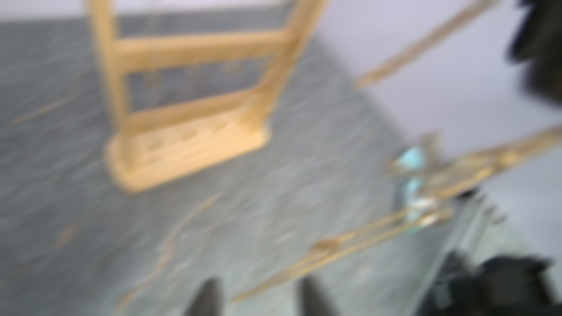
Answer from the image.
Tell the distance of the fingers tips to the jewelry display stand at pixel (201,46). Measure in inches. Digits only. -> 8.4
